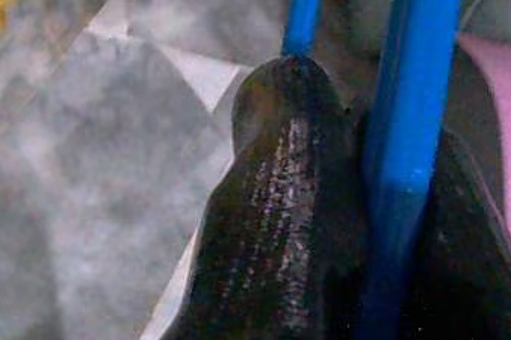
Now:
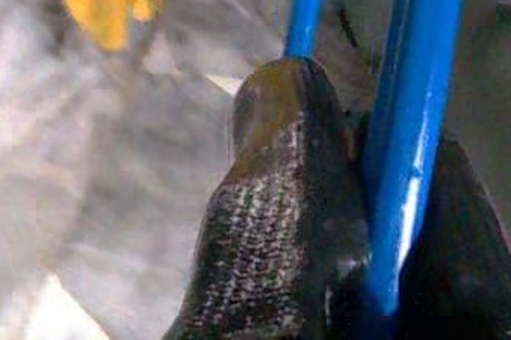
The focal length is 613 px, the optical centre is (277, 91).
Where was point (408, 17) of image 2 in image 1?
on the gripper
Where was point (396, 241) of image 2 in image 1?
moved
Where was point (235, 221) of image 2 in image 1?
on the gripper
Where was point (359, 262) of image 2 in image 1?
on the gripper
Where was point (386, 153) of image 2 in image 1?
on the gripper
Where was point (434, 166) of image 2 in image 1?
on the gripper
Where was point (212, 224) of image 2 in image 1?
on the gripper
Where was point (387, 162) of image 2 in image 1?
on the gripper
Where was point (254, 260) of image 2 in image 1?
on the gripper
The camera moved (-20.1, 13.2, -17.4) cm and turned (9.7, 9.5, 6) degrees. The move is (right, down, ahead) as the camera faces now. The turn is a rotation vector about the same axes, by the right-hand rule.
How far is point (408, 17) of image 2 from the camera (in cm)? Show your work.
In image 1: it moves with the camera, so can't triangulate
Depth by eye ≈ 6.7 cm
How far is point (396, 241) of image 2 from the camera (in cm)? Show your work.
In image 1: it moved, so can't triangulate
Depth by eye ≈ 6.2 cm
